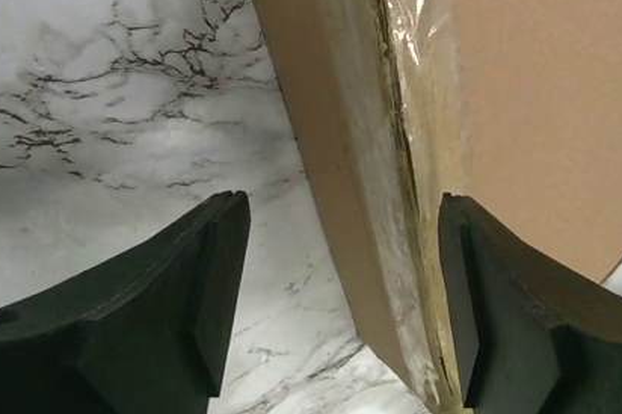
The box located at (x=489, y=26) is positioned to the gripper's right.
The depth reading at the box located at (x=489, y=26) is 15 cm.
